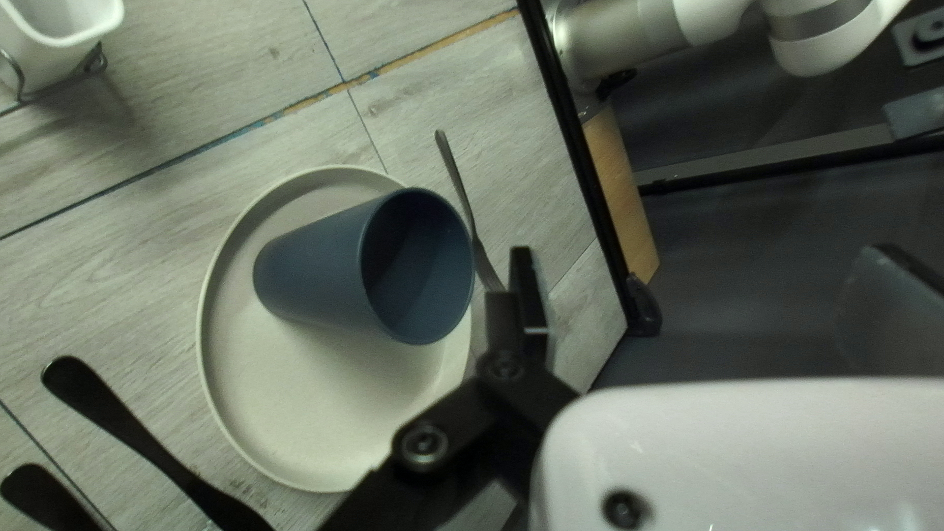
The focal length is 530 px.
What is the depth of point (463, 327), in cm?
51.2
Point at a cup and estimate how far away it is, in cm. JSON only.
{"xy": [359, 279], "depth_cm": 27.2}
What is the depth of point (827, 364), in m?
0.607
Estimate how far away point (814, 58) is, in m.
0.569
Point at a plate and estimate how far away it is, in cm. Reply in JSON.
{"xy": [316, 390], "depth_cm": 41.3}
